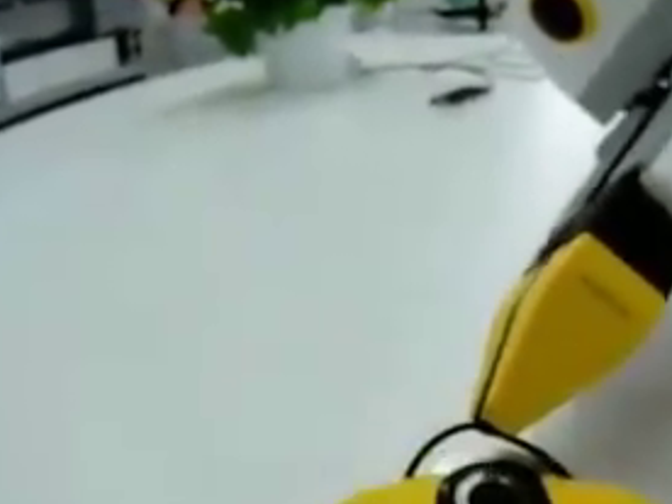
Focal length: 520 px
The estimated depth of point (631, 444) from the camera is 14.2 cm.
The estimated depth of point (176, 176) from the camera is 44.8 cm.
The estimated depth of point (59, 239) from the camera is 35.1 cm.
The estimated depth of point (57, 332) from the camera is 24.3 cm.
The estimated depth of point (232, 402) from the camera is 19.0 cm.
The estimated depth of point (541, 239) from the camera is 27.6 cm.
